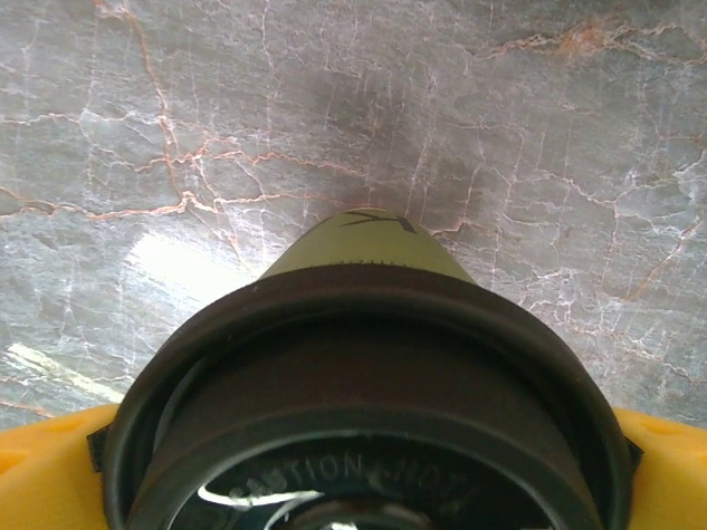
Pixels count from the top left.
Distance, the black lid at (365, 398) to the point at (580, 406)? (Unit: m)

About 0.037 metres.

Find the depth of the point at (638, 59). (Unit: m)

About 0.146 metres.

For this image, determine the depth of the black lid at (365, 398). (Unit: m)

About 0.053 metres.

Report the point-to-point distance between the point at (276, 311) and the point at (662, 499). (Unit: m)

About 0.066 metres.

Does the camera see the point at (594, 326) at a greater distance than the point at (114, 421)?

Yes.

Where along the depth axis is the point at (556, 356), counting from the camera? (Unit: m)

About 0.064 metres.

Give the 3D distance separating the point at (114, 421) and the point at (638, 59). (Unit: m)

About 0.182 metres.

